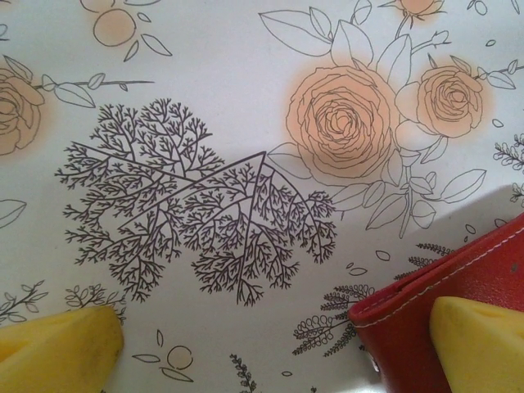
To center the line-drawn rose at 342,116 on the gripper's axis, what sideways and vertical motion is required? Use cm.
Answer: right by 2.4, up by 4.9
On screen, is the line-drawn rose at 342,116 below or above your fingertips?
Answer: above
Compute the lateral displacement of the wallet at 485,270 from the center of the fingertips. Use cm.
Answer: right by 6.5
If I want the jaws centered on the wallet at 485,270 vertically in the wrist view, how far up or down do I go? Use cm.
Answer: up by 1.0
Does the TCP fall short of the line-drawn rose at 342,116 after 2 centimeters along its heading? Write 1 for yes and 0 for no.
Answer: 1
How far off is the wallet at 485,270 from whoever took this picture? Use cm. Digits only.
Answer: 9.6
